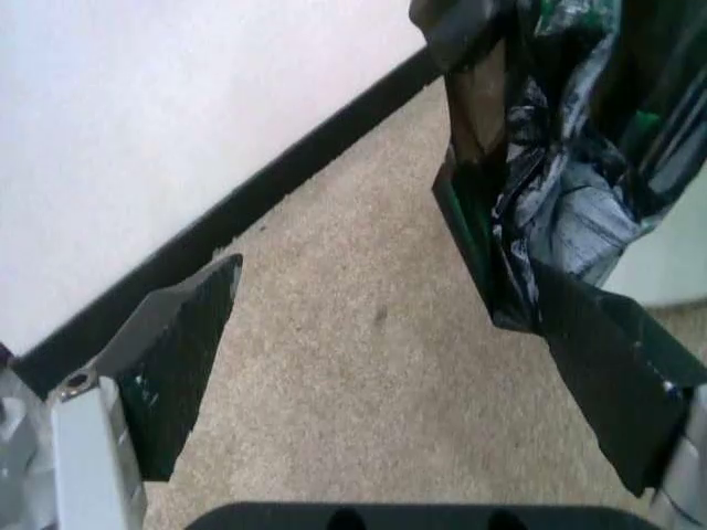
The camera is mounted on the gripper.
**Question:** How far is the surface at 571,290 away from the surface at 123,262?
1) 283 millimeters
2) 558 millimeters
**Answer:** 2)

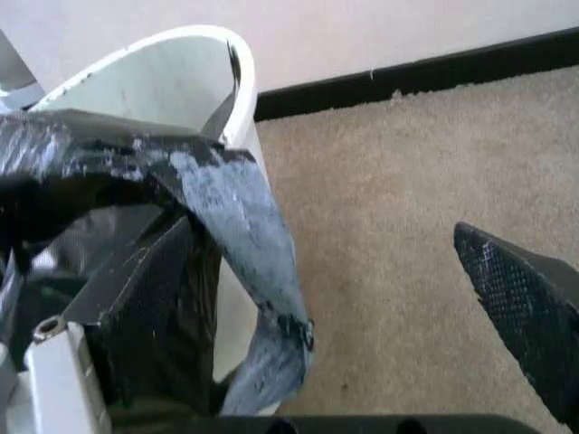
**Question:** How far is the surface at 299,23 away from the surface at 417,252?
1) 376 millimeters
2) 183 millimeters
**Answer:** 1)

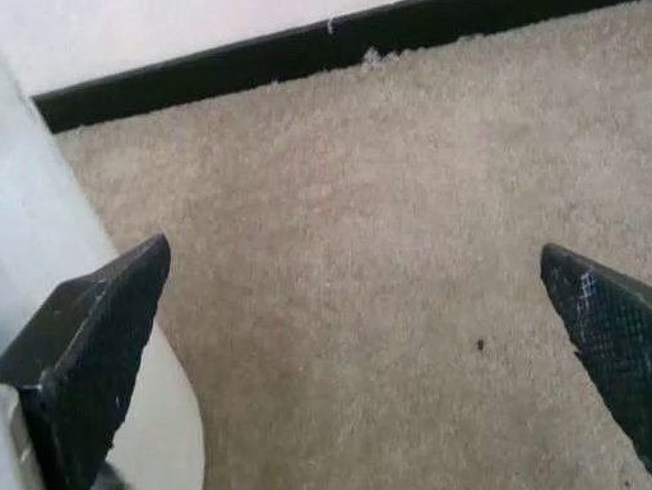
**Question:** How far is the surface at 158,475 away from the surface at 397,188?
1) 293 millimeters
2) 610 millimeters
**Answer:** 1)

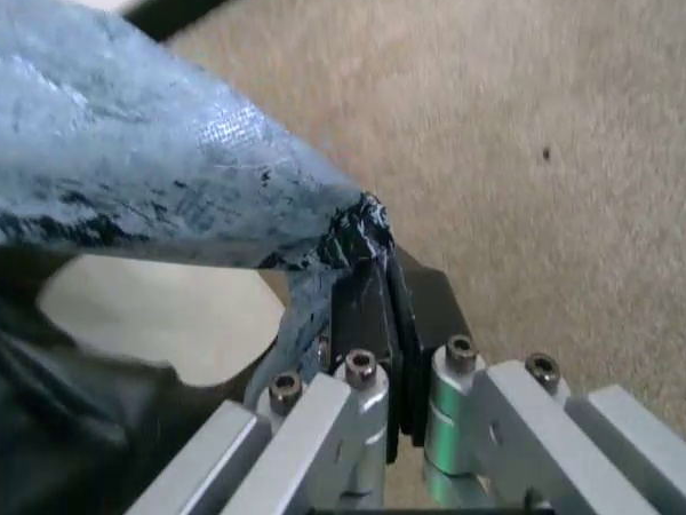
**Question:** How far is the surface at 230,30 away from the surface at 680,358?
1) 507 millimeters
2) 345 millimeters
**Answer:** 1)

